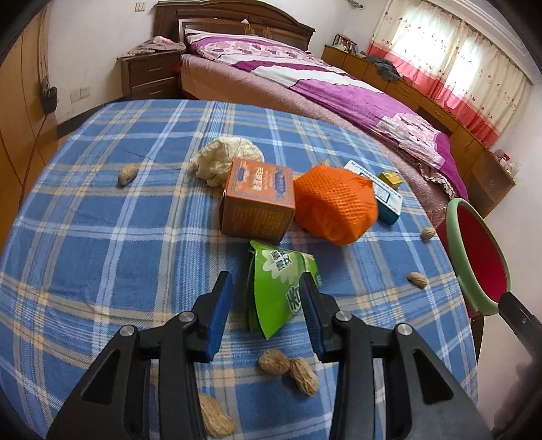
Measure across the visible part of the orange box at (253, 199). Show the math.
Real size: about 4.8 cm
Edge pixels: (222, 194), (295, 207)
Size in pixels = sqrt((295 - 222)^2 + (207 - 194)^2) = 74 px
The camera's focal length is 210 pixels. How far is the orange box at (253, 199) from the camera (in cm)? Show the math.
Depth = focal length * real size / size in pixels = 210 * 4.8 / 74 = 13.6 cm
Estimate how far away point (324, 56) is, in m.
2.43
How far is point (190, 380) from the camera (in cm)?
4.7
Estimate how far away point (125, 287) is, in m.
0.12
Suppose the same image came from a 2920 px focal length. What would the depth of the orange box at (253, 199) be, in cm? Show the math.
Depth = focal length * real size / size in pixels = 2920 * 4.8 / 74 = 189.4 cm
